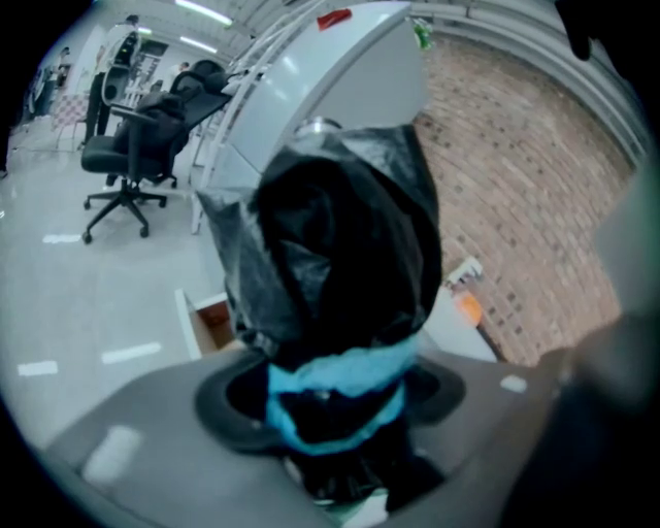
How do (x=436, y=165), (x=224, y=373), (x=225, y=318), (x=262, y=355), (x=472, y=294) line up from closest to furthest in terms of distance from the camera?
(x=224, y=373), (x=262, y=355), (x=225, y=318), (x=472, y=294), (x=436, y=165)

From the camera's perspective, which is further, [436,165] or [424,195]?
[436,165]

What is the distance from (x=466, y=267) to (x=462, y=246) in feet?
0.412

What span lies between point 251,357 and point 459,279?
0.732 m

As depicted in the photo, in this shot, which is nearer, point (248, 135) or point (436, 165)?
point (248, 135)

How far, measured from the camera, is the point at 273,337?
7.2 cm

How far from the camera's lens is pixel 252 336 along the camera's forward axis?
2.92 inches

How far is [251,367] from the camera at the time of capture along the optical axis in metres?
0.063

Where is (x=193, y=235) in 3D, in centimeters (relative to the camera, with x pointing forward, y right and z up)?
(84.9, -93.2, 19.5)

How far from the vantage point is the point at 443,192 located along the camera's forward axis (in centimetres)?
60.3

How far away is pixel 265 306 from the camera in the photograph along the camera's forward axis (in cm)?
6.7

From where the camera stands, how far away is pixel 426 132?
1.952ft

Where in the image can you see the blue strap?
[341, 376]

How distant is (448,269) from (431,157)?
0.565 m

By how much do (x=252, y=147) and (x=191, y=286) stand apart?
2.399ft

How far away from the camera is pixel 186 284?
0.642 m

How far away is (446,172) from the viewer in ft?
1.911

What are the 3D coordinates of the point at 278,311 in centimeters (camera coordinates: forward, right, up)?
(6.7, -2.3, -2.2)
